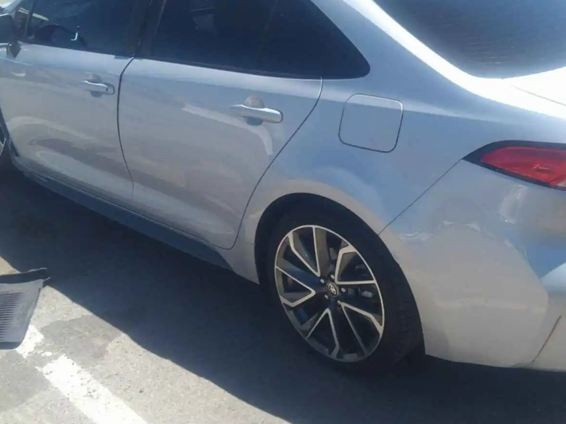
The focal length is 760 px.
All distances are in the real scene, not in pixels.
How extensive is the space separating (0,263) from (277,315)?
1675mm

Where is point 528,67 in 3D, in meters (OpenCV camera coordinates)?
(0.92, -0.54, 2.76)

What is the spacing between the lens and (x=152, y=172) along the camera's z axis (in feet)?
12.3

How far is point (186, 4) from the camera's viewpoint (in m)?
3.63

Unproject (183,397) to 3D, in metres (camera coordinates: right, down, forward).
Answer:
(-0.40, 0.75, 3.21)

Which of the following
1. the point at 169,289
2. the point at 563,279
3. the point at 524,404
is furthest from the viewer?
the point at 169,289

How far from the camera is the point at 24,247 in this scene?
4.56 metres

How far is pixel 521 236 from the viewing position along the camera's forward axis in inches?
96.8

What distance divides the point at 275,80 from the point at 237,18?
45 cm

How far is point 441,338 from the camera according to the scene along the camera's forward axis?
111 inches

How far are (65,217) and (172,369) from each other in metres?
1.90

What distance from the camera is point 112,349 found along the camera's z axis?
3.55 m

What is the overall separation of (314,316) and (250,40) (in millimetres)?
1231

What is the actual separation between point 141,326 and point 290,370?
32.1 inches

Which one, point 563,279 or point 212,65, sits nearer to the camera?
point 563,279

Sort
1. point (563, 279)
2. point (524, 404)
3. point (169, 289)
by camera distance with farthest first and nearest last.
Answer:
1. point (169, 289)
2. point (524, 404)
3. point (563, 279)

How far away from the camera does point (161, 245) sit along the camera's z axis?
452 cm

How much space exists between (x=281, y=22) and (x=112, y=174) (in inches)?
53.6

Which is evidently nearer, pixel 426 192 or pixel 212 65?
pixel 426 192

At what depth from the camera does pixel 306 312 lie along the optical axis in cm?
333

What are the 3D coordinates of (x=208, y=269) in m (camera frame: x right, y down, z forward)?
(-0.40, 0.31, 4.24)

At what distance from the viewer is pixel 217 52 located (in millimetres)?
3447
